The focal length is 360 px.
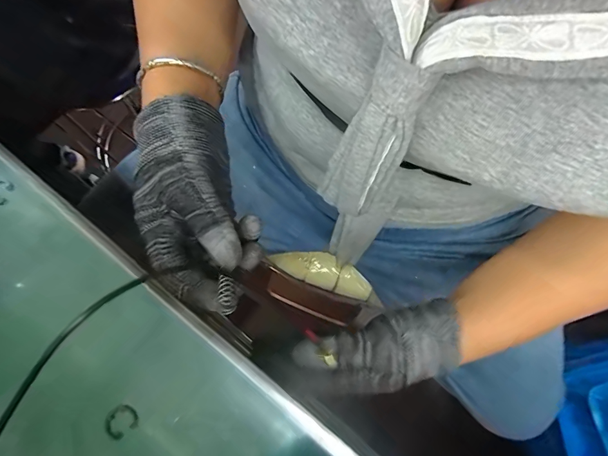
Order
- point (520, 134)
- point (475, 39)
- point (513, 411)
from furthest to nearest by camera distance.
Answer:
point (513, 411)
point (520, 134)
point (475, 39)

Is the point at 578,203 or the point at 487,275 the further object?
the point at 487,275

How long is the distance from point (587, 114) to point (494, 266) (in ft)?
0.607

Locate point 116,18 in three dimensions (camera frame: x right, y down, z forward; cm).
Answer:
(-26.3, -29.3, 50.4)

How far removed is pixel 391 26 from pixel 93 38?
20.48 inches

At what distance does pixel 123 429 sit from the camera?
22.8 cm

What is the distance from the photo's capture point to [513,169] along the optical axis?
0.522 feet

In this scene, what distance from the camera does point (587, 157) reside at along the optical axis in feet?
0.471

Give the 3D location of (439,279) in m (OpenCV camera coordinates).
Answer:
(0.154, 0.058, 0.407)

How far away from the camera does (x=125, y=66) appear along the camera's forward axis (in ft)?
1.908

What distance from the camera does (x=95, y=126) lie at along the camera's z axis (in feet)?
3.103

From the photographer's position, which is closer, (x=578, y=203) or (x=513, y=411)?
(x=578, y=203)

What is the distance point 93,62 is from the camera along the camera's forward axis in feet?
1.697

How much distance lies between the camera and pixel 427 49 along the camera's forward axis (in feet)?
0.448

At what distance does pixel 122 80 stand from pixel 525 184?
636mm

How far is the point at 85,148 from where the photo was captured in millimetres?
915

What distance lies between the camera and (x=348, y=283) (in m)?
0.520

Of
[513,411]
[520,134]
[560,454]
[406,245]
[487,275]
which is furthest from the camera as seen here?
[560,454]

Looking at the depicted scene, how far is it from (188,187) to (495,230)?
319mm

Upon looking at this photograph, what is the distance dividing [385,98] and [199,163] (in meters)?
0.129

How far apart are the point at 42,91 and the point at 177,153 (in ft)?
1.284

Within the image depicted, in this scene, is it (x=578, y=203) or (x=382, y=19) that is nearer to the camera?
(x=382, y=19)

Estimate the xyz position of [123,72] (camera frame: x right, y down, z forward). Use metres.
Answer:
(-0.293, -0.253, 0.587)
